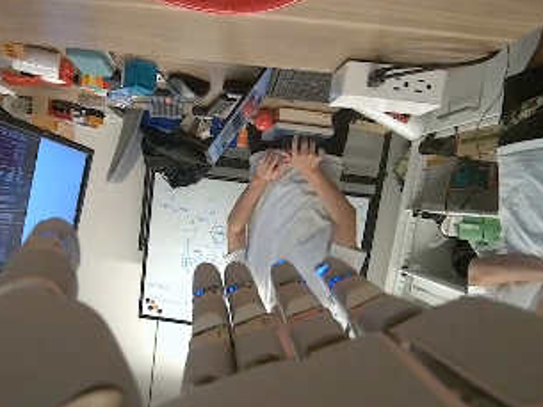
- Can you tell how far point 196,167 is from the camera?
(A) 1.83 metres (B) 3.08 metres (C) 1.08 metres (D) 0.64 metres
- (A) 1.83 metres
- how far apart point 203,134 and point 454,102
(A) 2.02 metres (B) 1.02 metres
- (B) 1.02 metres
- Depth estimate for point 488,36, please.
(A) 0.54 metres (B) 0.28 metres (C) 0.14 metres (D) 1.04 metres
- (A) 0.54 metres
